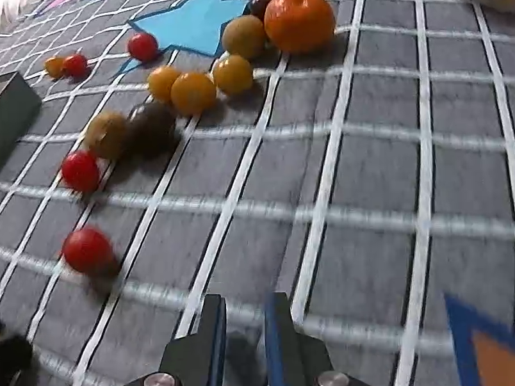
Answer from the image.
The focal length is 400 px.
Input: In a NumPy image array indexed as img[row, col] with row 0 at the top, is the row index of the yellow fruit at (232,72) larger than that of the red fruit at (79,171)?
Output: no
Input: Sweeping across the image from its left edge, which of the orange at (300,20) or the red fruit at (79,171) would the gripper draw level with first?
Output: the red fruit
